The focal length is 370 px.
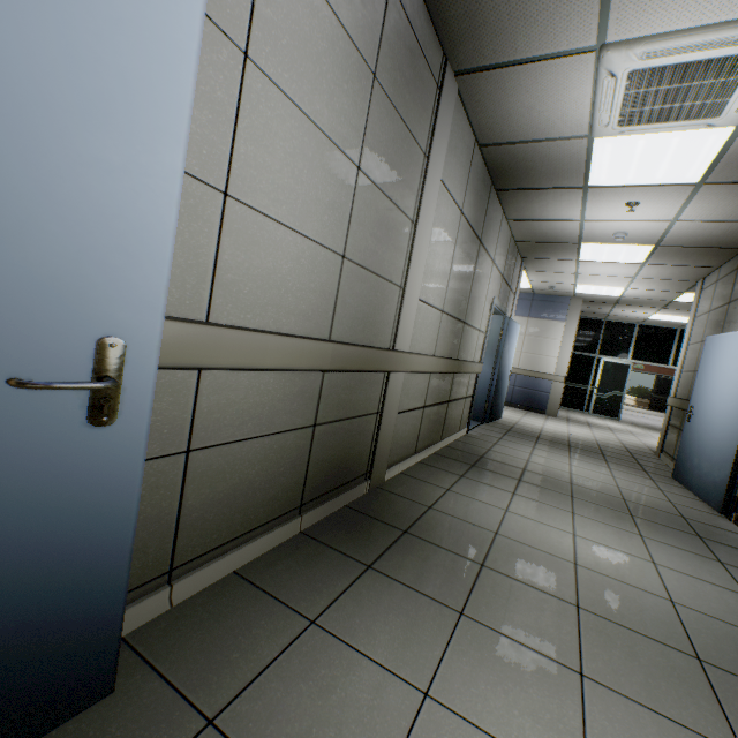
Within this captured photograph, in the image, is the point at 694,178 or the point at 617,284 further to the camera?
the point at 617,284

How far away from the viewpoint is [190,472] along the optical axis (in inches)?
57.3

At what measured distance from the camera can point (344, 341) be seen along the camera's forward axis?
88.4 inches

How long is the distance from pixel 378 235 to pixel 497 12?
152 cm

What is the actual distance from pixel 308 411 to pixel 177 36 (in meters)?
1.57

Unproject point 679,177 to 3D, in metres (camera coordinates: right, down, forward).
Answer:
(3.05, -1.88, 3.62)

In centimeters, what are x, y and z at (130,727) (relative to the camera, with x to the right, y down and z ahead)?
(-67, 101, 104)

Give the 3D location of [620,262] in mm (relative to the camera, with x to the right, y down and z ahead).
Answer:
(4401, -1863, 6445)

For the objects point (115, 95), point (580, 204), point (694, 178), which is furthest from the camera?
point (580, 204)

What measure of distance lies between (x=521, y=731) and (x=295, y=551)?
47.2 inches

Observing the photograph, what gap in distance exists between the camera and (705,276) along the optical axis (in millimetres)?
6379

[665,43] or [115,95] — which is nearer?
[115,95]

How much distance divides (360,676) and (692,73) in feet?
12.5

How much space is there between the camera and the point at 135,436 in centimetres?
100

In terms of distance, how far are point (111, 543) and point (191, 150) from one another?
1218 millimetres

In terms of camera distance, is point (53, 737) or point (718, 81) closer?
point (53, 737)

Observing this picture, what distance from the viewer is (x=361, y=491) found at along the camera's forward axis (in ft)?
9.31

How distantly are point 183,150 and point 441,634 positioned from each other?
199cm

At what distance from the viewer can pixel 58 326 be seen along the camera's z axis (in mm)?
821

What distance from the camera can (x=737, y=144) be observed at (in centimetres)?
303

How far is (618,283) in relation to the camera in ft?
25.6

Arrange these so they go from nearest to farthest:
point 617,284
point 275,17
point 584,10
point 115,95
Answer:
point 115,95 < point 275,17 < point 584,10 < point 617,284

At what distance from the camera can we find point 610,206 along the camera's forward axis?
4.49 metres
